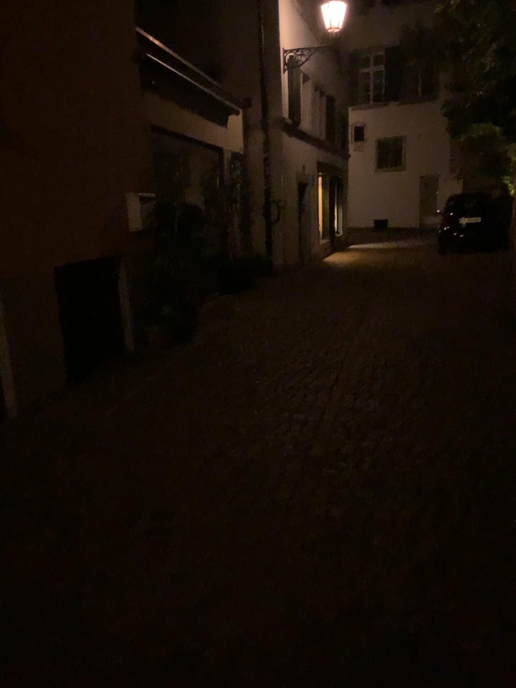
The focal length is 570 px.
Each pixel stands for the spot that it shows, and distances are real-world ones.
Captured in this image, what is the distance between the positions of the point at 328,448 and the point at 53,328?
7.60 ft

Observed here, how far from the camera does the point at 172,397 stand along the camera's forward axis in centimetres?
441

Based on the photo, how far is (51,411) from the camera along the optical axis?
4.14 m

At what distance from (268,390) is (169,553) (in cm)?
222

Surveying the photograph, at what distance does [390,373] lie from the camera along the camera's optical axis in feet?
15.9

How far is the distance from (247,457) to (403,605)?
1439 millimetres

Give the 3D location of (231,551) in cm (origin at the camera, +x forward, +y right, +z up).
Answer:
(246, -11, -92)

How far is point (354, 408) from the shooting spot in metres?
4.10

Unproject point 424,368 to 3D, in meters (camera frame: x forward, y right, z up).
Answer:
(4.95, 1.45, -0.28)

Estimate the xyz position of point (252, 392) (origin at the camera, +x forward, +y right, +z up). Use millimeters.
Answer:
(4504, -34, -441)

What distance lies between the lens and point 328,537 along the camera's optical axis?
253 cm

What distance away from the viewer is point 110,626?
80.0 inches

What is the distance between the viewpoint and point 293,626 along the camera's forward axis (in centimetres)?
202

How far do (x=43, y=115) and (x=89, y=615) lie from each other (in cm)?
358

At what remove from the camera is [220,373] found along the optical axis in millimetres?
4988

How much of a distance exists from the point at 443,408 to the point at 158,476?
2.05 m

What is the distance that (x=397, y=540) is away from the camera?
97.9 inches

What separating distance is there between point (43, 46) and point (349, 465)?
372 cm
